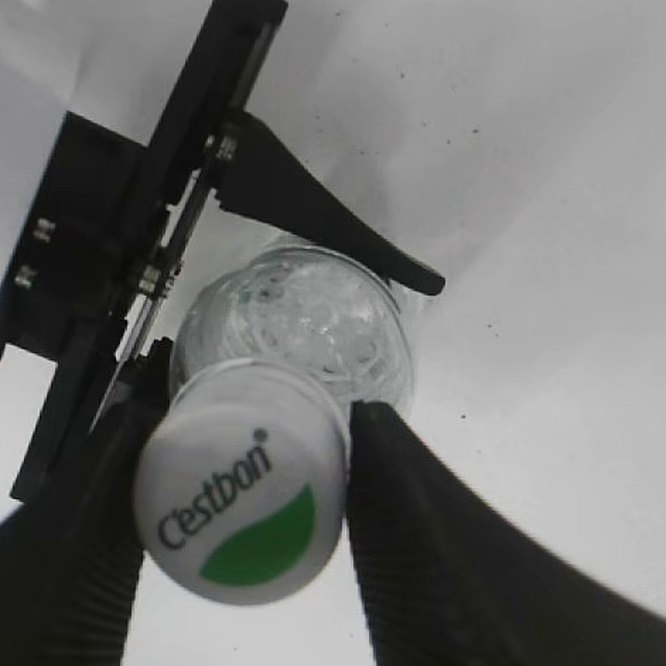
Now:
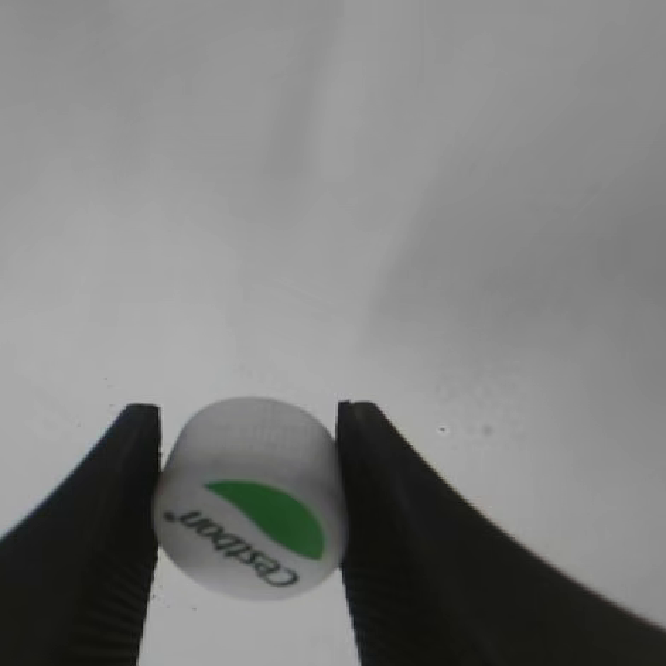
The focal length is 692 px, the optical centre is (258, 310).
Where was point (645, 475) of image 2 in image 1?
out of view
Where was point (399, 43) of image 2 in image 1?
out of view
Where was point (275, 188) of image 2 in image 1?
out of view
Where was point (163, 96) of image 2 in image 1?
out of view
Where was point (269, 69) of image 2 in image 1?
out of view
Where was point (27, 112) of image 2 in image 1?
out of view
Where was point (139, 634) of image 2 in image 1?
on the gripper
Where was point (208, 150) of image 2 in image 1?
out of view
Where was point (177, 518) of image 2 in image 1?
moved
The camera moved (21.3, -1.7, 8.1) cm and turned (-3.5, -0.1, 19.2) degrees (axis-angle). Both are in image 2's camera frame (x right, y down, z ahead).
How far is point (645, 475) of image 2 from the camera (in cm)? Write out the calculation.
In image 1: out of view, so can't triangulate
Depth by eye ≈ 14.5 cm
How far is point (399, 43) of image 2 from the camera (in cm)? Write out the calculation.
In image 1: out of view, so can't triangulate
Depth by eye ≈ 13.2 cm
